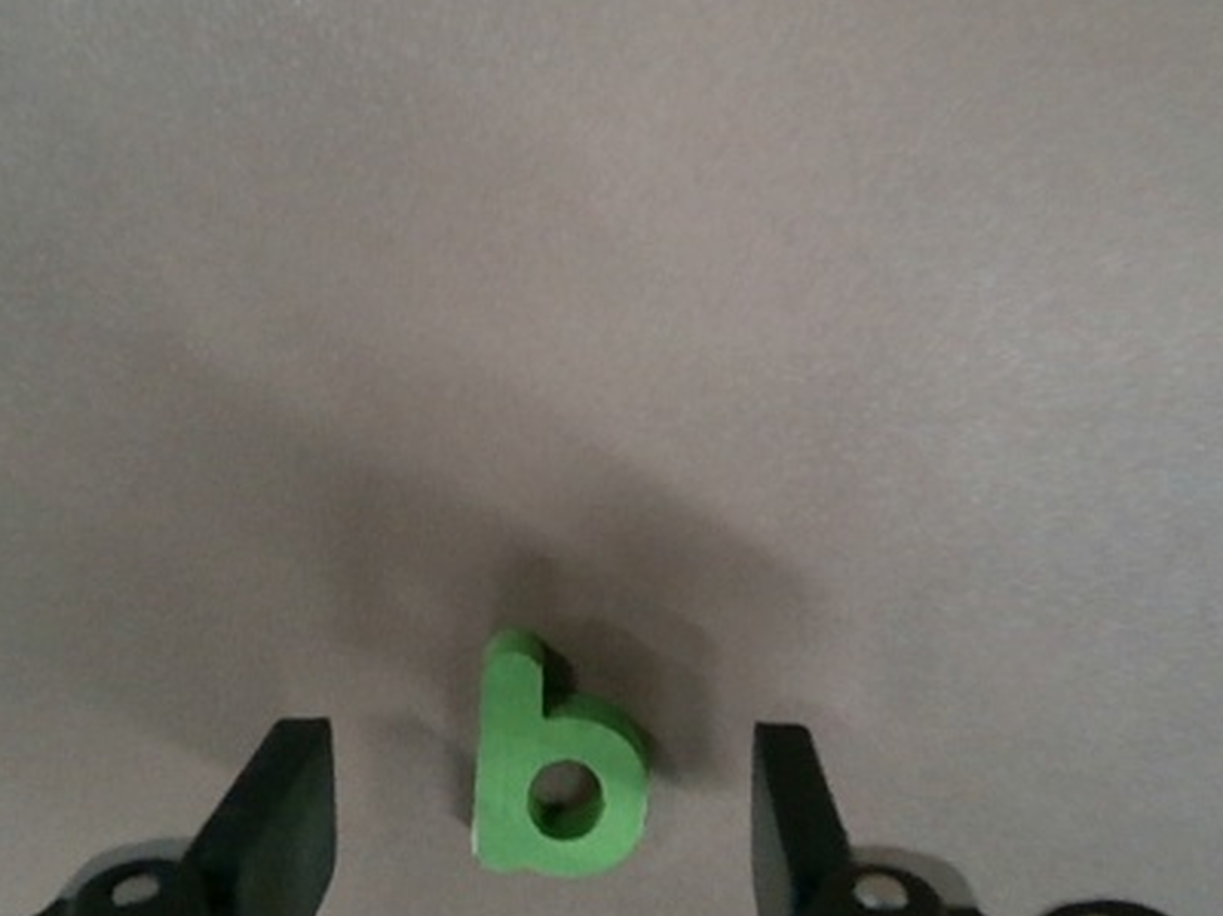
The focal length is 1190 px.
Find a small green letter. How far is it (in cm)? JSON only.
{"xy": [574, 828], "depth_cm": 16.4}
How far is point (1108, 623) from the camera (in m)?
0.165
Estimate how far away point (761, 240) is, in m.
0.157
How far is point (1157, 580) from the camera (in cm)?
16.4
